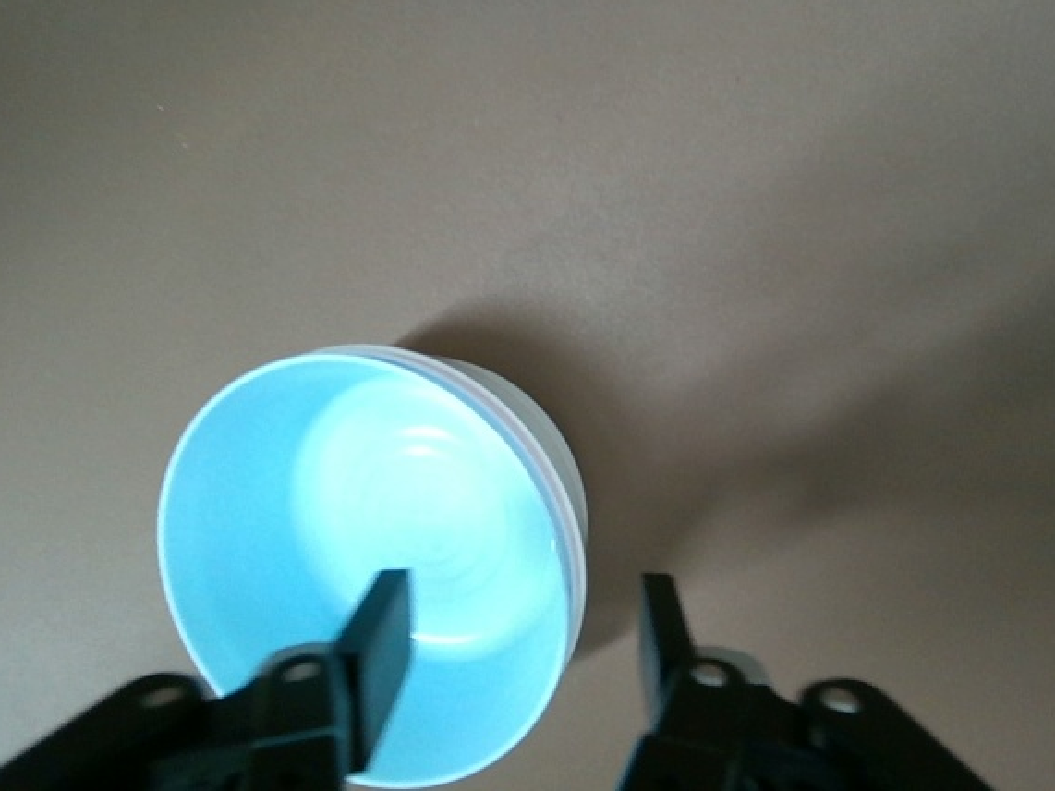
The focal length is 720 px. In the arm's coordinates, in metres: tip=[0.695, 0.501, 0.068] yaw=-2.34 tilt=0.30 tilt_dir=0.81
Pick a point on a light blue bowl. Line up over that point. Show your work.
Light blue bowl: at (339, 466)
Going straight down, the gripper lands at: (573, 551)
Error right in the image ≈ -0.083 m
Error up in the image ≈ 0.015 m
Image right, in the arm's axes = (cos(yaw), sin(yaw)) = (cos(-2.34), sin(-2.34)) = (-0.696, -0.718)
Image up, in the arm's axes = (-sin(yaw), cos(yaw)) = (0.718, -0.696)
Move = error right × image right + error up × image up = -0.083 × (-0.696, -0.718) + 0.015 × (0.718, -0.696) = (0.069, 0.049) m
Goal = tip + move = (0.695, 0.501) + (0.069, 0.049) = (0.764, 0.550) m
Length of the move = √(0.069² + 0.049²) = 0.085 m
Lined up to begin with (within 0.02 m)? 0.085 ≥ 0.02, so no
